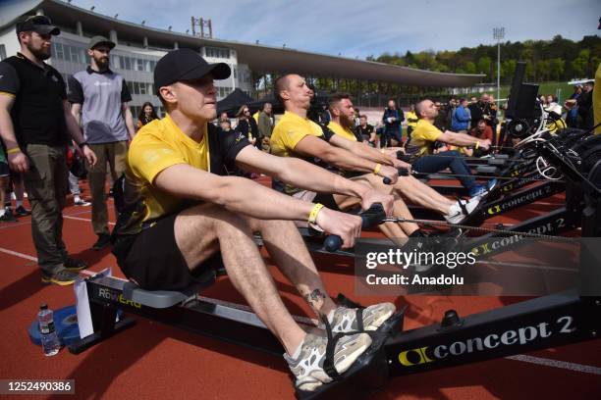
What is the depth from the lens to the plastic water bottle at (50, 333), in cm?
261.9
